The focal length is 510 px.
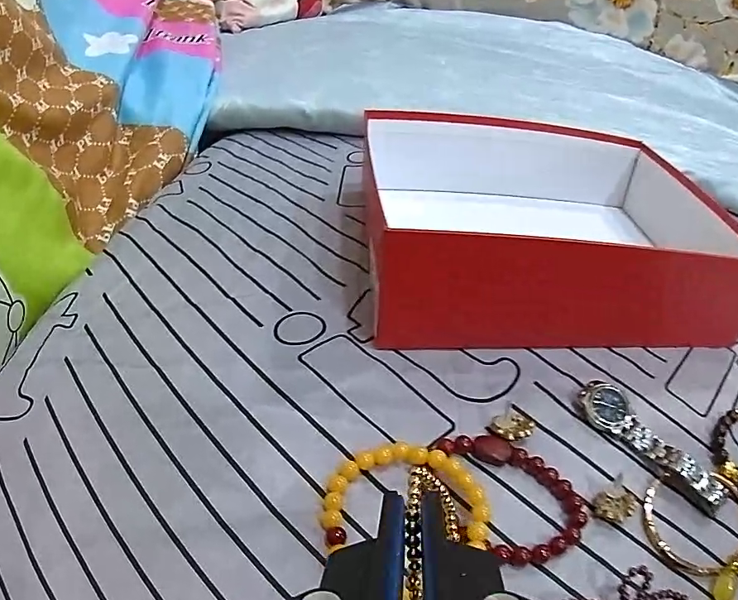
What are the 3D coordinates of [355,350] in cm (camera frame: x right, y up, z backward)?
(-0.7, -2.4, -24.5)

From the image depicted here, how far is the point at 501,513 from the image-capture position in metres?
0.178

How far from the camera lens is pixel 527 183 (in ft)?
1.269

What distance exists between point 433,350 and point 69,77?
408mm

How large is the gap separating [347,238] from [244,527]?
0.201 metres

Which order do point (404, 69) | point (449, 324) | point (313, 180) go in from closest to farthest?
point (449, 324)
point (313, 180)
point (404, 69)

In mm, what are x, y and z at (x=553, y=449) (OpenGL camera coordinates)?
(79, -64, -203)

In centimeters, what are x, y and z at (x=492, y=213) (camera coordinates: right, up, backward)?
(9.0, 6.6, -36.8)

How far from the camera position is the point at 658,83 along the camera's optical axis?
2.747 feet

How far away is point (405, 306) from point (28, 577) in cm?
20.0

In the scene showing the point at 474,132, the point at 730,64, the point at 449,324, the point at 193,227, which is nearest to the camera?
the point at 449,324

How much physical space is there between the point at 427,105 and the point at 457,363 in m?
0.312

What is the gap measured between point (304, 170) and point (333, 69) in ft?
0.768

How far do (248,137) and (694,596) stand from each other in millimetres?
493

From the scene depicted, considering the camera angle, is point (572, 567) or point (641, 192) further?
point (641, 192)

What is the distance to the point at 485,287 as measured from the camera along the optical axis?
8.84 inches

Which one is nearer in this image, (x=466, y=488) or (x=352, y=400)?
(x=466, y=488)

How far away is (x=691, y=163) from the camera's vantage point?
17.17 inches

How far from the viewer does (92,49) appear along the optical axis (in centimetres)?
41.7

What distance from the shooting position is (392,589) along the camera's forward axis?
0.071 m

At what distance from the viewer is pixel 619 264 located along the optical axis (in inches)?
8.56

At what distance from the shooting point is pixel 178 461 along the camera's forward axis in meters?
0.190
